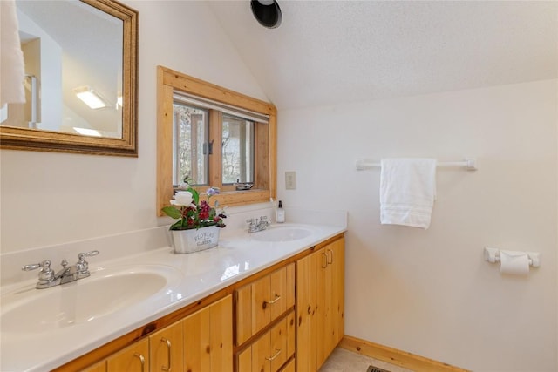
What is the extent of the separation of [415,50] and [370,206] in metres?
0.96

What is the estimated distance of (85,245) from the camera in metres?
1.09

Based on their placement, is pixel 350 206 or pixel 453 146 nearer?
pixel 453 146

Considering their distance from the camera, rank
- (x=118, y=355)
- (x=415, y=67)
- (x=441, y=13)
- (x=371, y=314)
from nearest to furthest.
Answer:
(x=118, y=355) → (x=441, y=13) → (x=415, y=67) → (x=371, y=314)

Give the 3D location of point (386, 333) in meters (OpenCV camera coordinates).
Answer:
(0.72, 0.99, 1.86)

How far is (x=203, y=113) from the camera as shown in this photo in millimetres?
1736

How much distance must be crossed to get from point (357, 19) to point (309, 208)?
4.09 ft

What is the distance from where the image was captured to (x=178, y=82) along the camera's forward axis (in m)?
1.46

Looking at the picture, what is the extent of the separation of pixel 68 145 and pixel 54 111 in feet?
0.41

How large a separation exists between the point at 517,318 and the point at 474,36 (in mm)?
1512

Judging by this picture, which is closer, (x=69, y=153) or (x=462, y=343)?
(x=69, y=153)

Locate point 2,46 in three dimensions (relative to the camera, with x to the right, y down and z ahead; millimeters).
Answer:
(-572, -288, 572)

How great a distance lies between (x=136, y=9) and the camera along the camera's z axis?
4.19 ft

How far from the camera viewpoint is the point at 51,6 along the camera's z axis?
3.38 ft

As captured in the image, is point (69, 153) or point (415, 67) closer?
point (69, 153)

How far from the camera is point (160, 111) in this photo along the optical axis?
138cm

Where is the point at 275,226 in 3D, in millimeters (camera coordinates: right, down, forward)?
(-29, 294, 2027)

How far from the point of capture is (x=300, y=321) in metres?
1.43

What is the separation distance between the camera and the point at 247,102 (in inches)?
75.6

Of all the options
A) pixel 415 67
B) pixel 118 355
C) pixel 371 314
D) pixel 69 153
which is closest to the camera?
pixel 118 355

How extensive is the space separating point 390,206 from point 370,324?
0.87 meters

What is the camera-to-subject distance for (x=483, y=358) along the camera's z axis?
5.24 feet

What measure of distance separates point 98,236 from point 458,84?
2.00 metres
